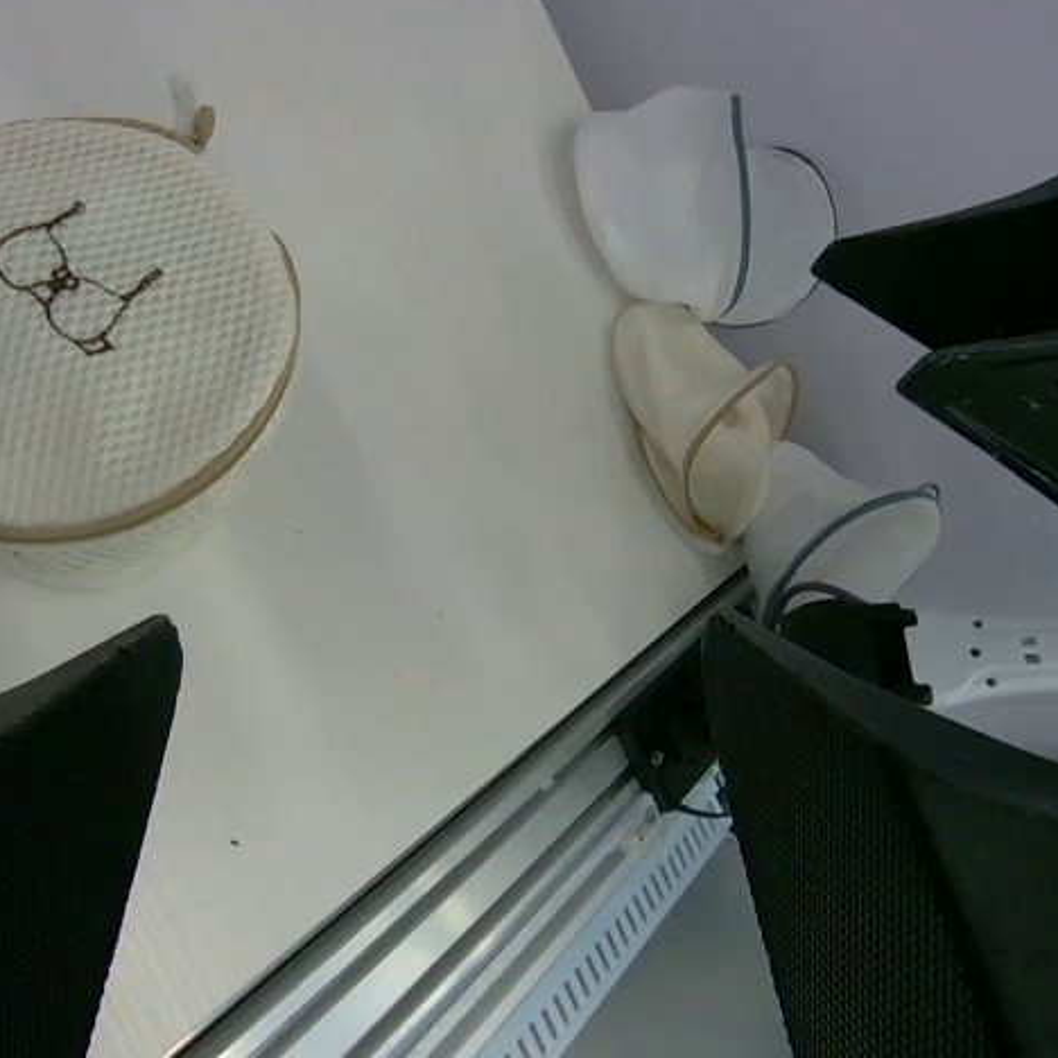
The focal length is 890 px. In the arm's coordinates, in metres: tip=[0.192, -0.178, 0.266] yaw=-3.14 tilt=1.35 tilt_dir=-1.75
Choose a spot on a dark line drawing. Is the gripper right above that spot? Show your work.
Dark line drawing: at (80, 306)
Where the gripper would land: (7, 782)
Gap right in the picture ≈ -0.034 m, ignoring height (the point only appears right of the landing spot because of the viewpoint)
Gap up in the picture ≈ 0.134 m
Picture right, in the arm's axes = (cos(yaw), sin(yaw)) = (cos(-3.14), sin(-3.14)) = (-1.000, -0.002)
Picture up, in the arm's axes = (-sin(yaw), cos(yaw)) = (0.002, -1.000)
Move = gap right × picture right + gap up × picture up = -0.034 × (-1.000, -0.002) + 0.134 × (0.002, -1.000) = (0.034, -0.134) m
New position = tip + move = (0.192, -0.178) + (0.034, -0.134) = (0.226, -0.312) m
Length of the move = √(0.034² + (-0.134)²) = 0.138 m
Lined up (within 0.02 m)? 0.138 ≥ 0.02, so no
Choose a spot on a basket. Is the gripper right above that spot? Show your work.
Basket: at (39, 335)
Where the gripper would land: (7, 782)
Gap right in the picture ≈ -0.043 m, ignoring height (the point only appears right of the landing spot because of the viewpoint)
Gap up in the picture ≈ 0.123 m
Picture right, in the arm's axes = (cos(yaw), sin(yaw)) = (cos(-3.14), sin(-3.14)) = (-1.000, -0.002)
Picture up, in the arm's axes = (-sin(yaw), cos(yaw)) = (0.002, -1.000)
Move = gap right × picture right + gap up × picture up = -0.043 × (-1.000, -0.002) + 0.123 × (0.002, -1.000) = (0.043, -0.123) m
New position = tip + move = (0.192, -0.178) + (0.043, -0.123) = (0.235, -0.301) m
Length of the move = √(0.043² + (-0.123)²) = 0.130 m
Lined up (within 0.02 m)? 0.130 ≥ 0.02, so no
